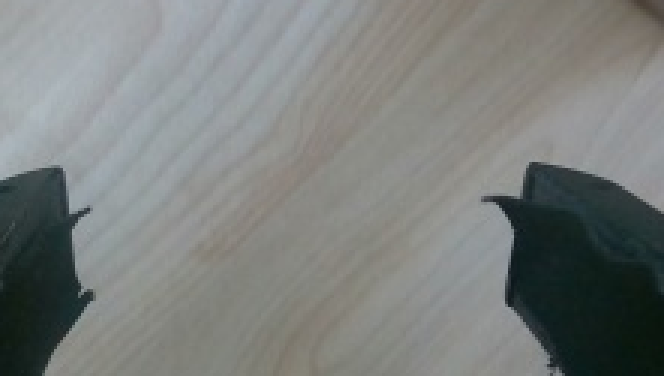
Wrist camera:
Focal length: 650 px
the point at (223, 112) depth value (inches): 8.4
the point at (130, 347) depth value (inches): 8.0
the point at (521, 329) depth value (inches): 8.2
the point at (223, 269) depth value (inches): 8.2
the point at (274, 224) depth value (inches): 8.3
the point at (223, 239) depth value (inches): 8.2
